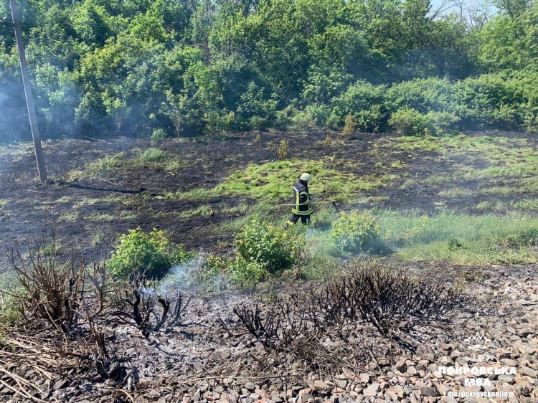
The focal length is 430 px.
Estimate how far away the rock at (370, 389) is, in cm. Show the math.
Opposite edges: (362, 391), (379, 391)
True size ≈ 15.1 cm
Apparent size = 379 - 362 = 17 px
Depth = focal length * true size / apparent size = 430 * 15.1 / 17 = 381.9 cm
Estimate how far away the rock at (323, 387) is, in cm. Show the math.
Opposite edges: (312, 382), (333, 389)
True size ≈ 19.8 cm
Apparent size = sqrt((333 - 312)^2 + (389 - 382)^2) = 22 px
Depth = focal length * true size / apparent size = 430 * 19.8 / 22 = 387.0 cm
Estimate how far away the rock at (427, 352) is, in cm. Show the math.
Opposite edges: (416, 352), (435, 352)
True size ≈ 19.4 cm
Apparent size = 435 - 416 = 19 px
Depth = focal length * true size / apparent size = 430 * 19.4 / 19 = 439.1 cm
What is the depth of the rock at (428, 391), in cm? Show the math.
Opposite edges: (420, 390), (439, 392)
True size ≈ 17.1 cm
Apparent size = sqrt((439 - 420)^2 + (392 - 390)^2) = 19 px
Depth = focal length * true size / apparent size = 430 * 17.1 / 19 = 387.0 cm
